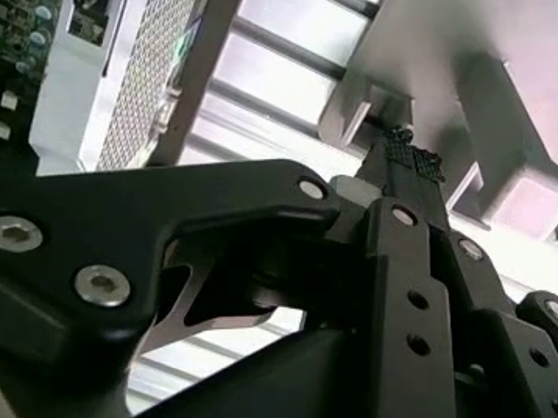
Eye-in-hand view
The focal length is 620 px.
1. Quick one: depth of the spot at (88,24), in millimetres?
That's 185 millimetres.
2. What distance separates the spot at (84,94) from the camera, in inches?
The spot at (84,94) sits about 7.7 inches away.
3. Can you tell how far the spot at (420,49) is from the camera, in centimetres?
I'd estimate 33.8 centimetres.
